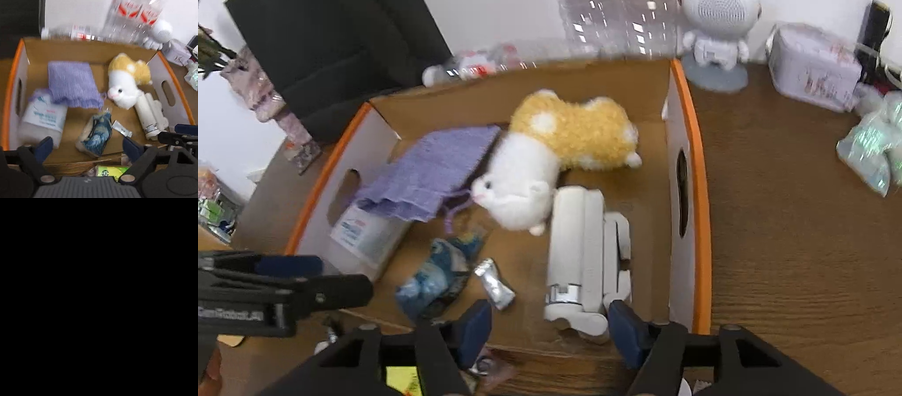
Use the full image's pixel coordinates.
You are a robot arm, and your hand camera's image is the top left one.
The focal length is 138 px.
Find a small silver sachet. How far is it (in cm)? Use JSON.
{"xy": [121, 128], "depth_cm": 24.7}
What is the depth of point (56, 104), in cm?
20.1
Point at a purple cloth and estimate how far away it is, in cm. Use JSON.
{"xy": [72, 86], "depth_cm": 21.9}
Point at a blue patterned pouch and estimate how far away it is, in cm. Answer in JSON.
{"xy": [96, 134], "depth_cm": 21.3}
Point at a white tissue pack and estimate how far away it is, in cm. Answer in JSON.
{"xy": [45, 117], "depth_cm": 18.8}
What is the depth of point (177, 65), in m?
0.424
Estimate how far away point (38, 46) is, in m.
0.243
